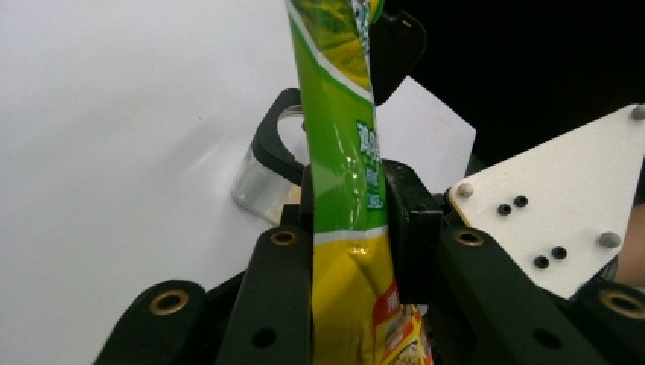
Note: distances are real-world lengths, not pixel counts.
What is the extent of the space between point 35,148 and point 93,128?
3.8 centimetres

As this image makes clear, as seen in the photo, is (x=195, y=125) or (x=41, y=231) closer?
(x=41, y=231)

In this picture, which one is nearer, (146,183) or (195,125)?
(146,183)

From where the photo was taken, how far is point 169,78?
0.307 m

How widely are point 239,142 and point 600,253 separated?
0.875 feet

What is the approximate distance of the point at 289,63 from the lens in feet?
1.292

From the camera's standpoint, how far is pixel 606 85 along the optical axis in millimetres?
1004

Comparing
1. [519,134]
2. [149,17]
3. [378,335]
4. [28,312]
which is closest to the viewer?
[378,335]

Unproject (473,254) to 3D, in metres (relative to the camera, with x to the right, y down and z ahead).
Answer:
(0.032, 0.015, 0.070)

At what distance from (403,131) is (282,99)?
0.747 feet

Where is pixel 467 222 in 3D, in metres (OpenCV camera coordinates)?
(0.057, 0.016, 0.129)

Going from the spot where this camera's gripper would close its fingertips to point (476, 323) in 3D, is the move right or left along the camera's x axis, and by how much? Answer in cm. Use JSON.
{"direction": "right", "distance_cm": 1.7}

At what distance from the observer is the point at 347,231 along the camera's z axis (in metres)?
0.069

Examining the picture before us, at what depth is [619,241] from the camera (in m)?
0.117

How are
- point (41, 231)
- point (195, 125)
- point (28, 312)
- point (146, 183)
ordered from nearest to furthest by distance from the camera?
point (28, 312)
point (41, 231)
point (146, 183)
point (195, 125)

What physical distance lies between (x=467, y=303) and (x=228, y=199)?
23.9 centimetres

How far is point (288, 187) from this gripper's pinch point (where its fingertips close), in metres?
0.130

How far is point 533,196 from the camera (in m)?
0.126

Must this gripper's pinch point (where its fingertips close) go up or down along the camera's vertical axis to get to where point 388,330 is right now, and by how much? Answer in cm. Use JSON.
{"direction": "down", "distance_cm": 3.2}

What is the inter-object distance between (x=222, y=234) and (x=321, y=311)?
0.206 metres

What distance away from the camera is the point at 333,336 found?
6.7cm

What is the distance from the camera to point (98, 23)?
0.989 ft

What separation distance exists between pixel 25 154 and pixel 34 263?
0.079 m

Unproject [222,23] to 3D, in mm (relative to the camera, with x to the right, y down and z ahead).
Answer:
(-114, -182, 376)

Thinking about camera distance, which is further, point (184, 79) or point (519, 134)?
point (519, 134)

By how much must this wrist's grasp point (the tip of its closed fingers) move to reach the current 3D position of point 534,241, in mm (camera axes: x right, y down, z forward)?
(70, 20, 12)

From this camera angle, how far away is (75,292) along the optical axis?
0.198 metres
